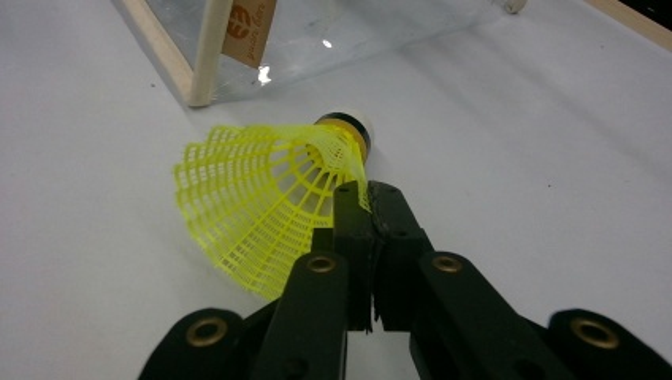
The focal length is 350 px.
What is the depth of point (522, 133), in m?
0.184
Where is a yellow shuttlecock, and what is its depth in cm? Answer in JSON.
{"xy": [255, 208], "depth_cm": 11.2}
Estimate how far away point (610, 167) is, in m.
0.178
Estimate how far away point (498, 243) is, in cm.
14.5
